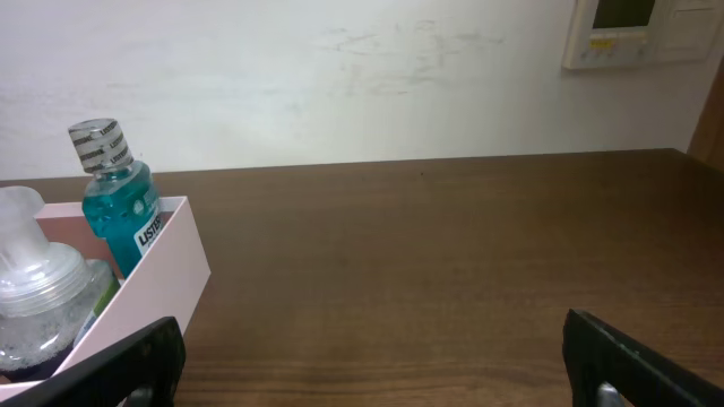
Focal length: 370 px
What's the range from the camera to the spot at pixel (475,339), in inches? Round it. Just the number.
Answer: 12
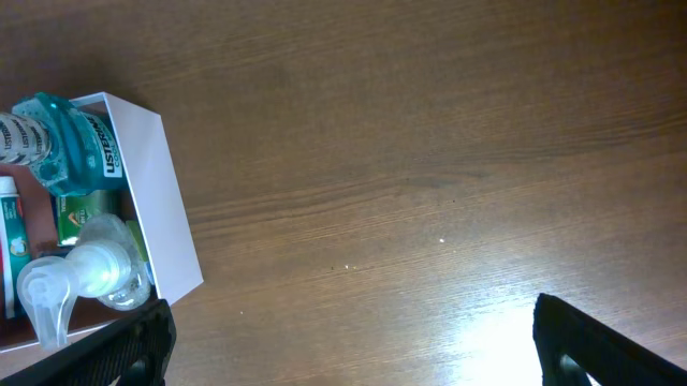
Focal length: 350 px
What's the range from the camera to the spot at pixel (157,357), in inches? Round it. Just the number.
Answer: 3
